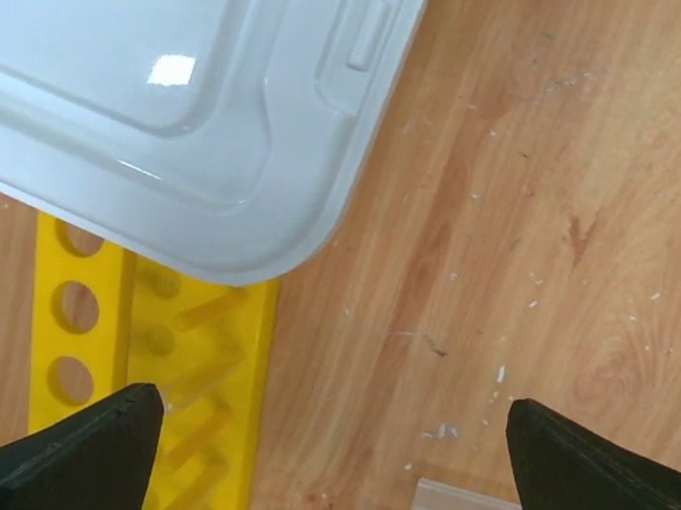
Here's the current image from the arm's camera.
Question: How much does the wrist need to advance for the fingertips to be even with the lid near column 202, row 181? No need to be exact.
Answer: 52 millimetres from the fingertips.

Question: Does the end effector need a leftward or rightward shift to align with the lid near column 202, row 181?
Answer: Looks like left.

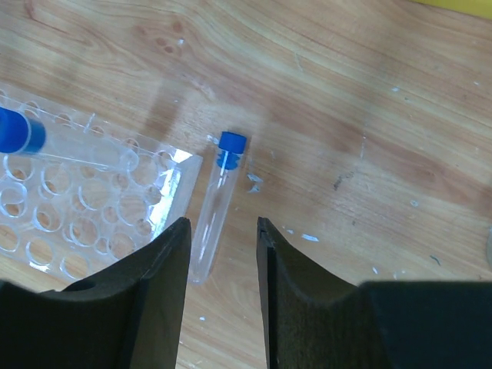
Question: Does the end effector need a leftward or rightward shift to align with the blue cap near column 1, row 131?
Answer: Looks like left.

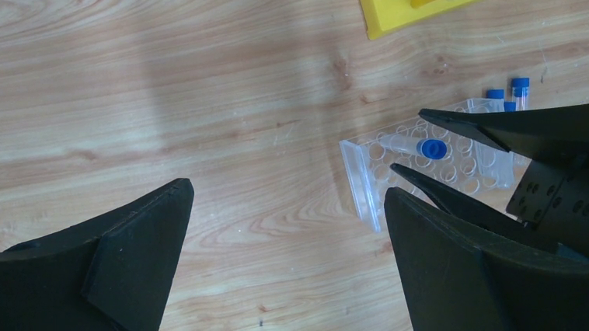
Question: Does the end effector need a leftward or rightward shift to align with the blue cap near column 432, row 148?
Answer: Looks like right.

